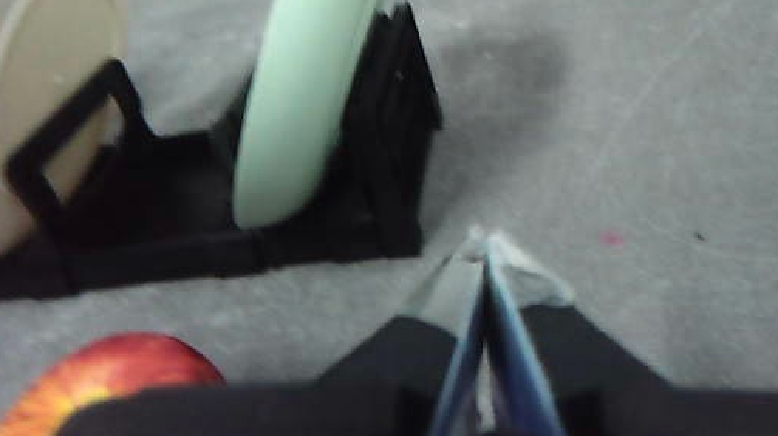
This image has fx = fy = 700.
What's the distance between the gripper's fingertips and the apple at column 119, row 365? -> 14.9 cm.
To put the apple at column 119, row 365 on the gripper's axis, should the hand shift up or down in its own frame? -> Down.
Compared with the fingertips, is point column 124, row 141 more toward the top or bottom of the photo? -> Top.
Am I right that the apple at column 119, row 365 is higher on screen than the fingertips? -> No.
